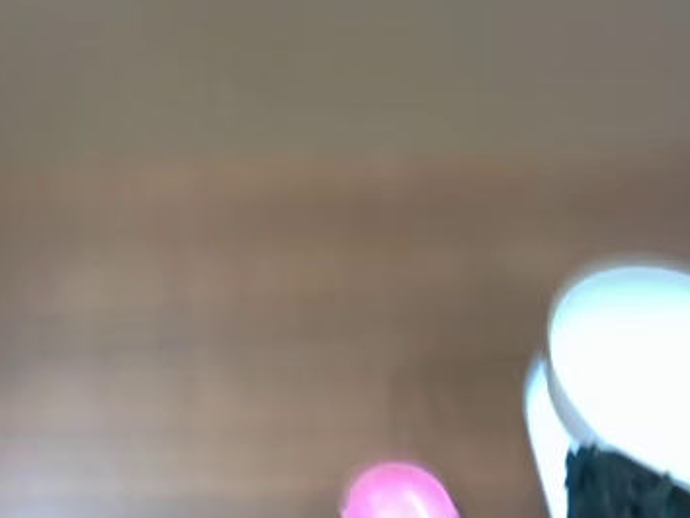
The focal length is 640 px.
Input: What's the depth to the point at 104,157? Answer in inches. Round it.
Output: 27 inches
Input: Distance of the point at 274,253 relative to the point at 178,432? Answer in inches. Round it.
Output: 8 inches
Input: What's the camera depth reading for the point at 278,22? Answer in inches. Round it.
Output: 23 inches
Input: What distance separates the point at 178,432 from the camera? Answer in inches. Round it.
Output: 20 inches
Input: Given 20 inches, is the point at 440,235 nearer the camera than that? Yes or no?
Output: no
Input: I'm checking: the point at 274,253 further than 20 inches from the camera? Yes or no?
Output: yes
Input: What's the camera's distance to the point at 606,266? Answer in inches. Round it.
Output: 25 inches
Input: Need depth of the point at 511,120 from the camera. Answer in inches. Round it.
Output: 28 inches
